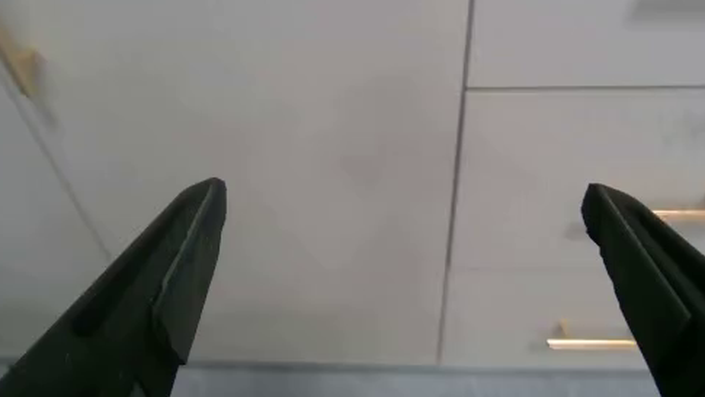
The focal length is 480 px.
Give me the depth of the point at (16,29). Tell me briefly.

I'd estimate 408 millimeters.

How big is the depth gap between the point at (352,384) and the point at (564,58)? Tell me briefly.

Close to 327 millimeters.

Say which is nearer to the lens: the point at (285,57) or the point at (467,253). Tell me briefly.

The point at (285,57) is nearer.

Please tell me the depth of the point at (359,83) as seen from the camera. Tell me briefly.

424 millimeters from the camera.

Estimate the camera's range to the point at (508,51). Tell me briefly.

It's about 397 millimeters away.

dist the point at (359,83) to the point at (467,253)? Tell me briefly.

I'd say 283 millimeters.

